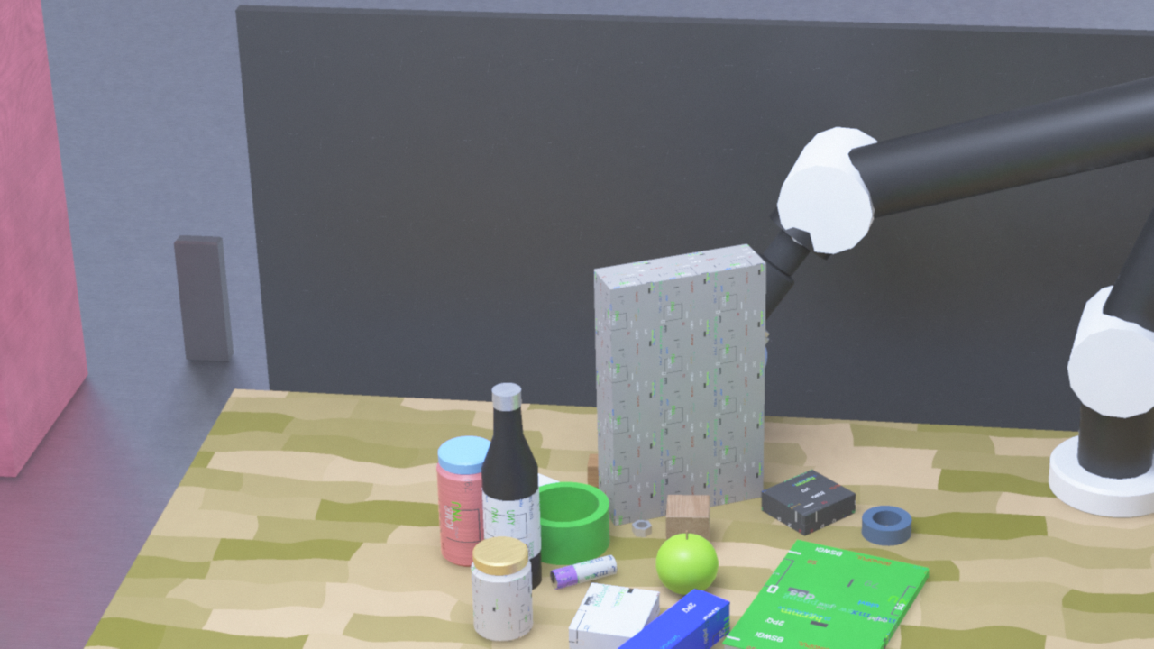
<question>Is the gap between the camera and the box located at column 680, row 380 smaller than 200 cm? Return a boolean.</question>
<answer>False</answer>
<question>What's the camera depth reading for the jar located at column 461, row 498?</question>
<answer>Approx. 261 cm.</answer>
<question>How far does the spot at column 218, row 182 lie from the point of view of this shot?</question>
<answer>Approx. 522 cm.</answer>
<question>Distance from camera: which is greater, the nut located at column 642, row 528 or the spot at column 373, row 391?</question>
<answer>The spot at column 373, row 391.</answer>
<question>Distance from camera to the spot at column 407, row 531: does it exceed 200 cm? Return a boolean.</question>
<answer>True</answer>
